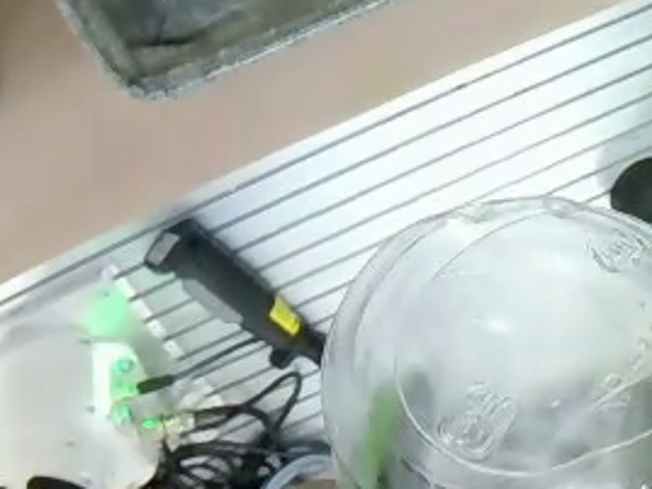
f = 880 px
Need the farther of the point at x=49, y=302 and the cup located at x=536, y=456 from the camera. The point at x=49, y=302, I'd say.
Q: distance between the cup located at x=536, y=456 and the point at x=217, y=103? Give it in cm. Best guess: 49.2 cm.
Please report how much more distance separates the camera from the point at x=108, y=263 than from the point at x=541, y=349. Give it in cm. It's 68.6 cm farther away.
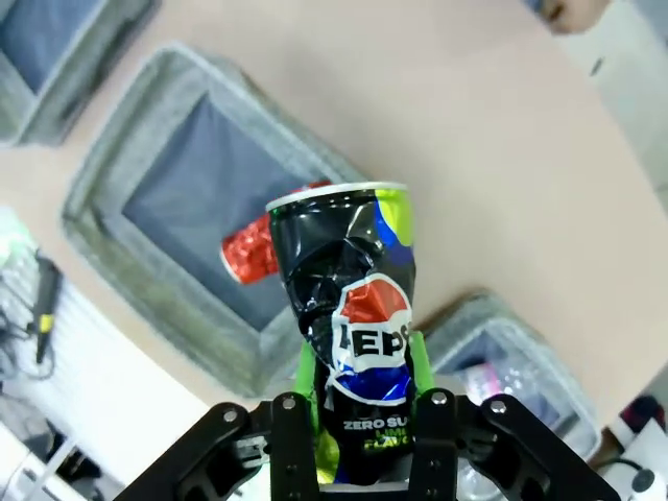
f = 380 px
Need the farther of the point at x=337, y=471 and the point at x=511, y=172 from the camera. The point at x=511, y=172, I'd say.
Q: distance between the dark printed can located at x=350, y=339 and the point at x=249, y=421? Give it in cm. Best guess: 3.8 cm.
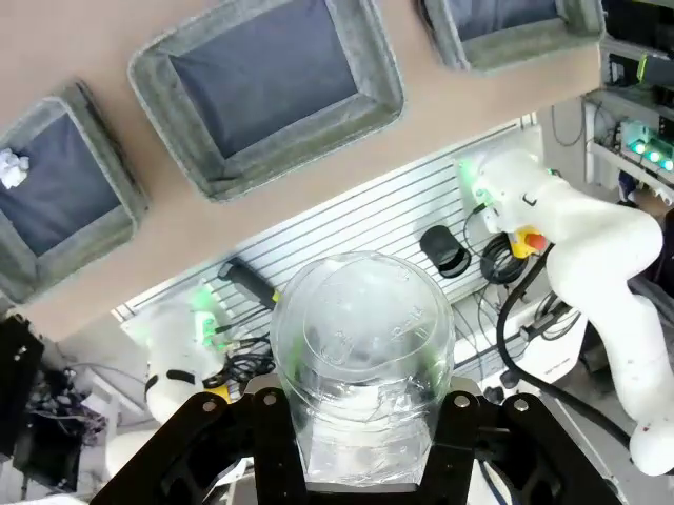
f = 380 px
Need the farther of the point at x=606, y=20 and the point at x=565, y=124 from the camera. The point at x=565, y=124, I'd say.
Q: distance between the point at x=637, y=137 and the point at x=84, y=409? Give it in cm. Best guess: 379.4 cm.
